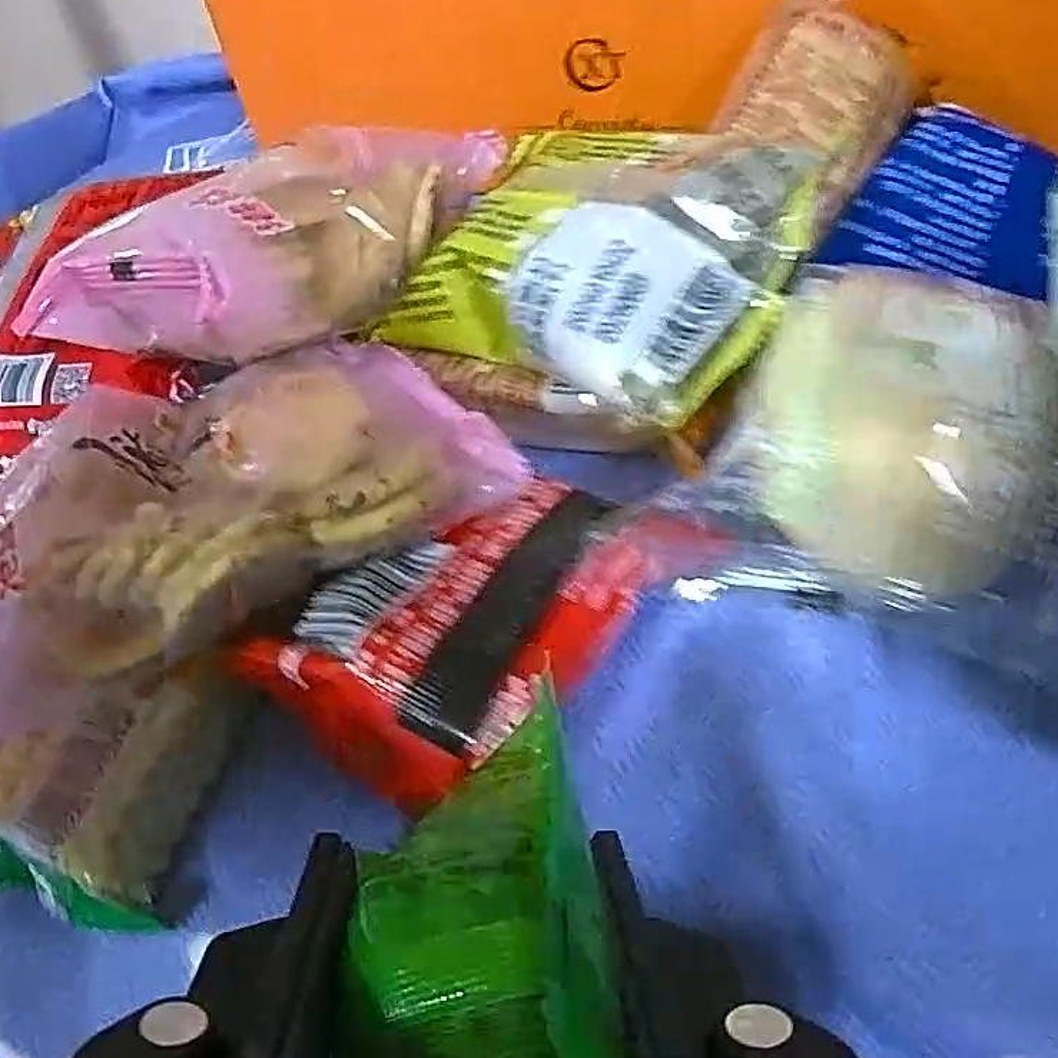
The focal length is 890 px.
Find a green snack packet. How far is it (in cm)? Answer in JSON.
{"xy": [487, 994], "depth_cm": 8.5}
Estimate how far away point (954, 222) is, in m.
0.167
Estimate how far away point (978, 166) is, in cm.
16.4
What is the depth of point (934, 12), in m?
0.171
